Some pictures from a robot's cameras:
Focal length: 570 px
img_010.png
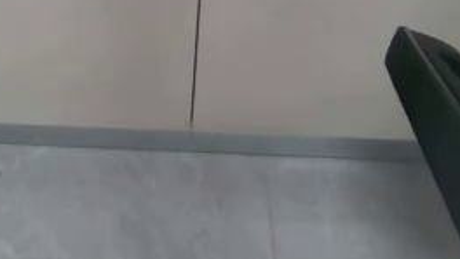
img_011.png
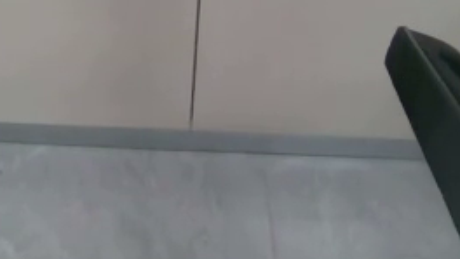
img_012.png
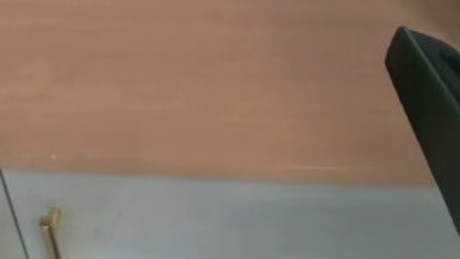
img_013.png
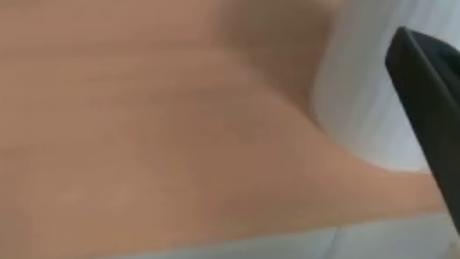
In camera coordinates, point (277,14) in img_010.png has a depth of 25.8 in.
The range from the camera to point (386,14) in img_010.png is 26.2 in.
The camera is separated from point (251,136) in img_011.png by 35.0 in.
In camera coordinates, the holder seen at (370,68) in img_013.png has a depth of 18.7 in.
